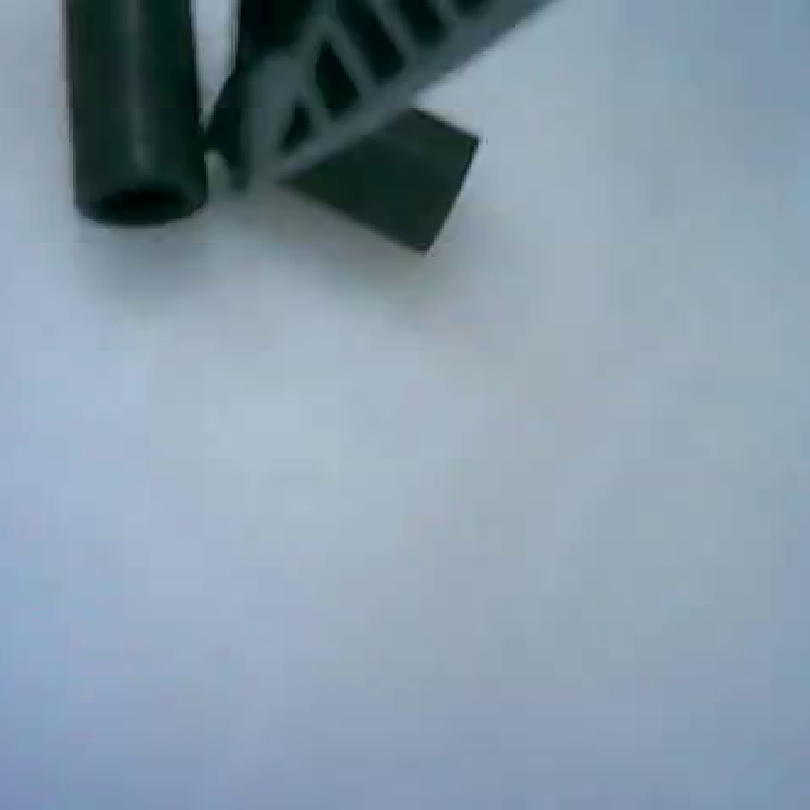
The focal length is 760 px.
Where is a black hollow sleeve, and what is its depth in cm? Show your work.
Location: (129, 49)
Edges: (71, 114), (197, 107)
Apparent size = √((197 - 71)² + (114 - 107)²) = 126 px
Real size ≈ 3.2 cm
Depth = focal length · real size / apparent size = 760 · 3.2 / 126 = 19.3 cm
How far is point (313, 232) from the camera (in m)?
0.250
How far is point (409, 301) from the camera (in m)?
0.256
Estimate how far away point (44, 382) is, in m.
0.253
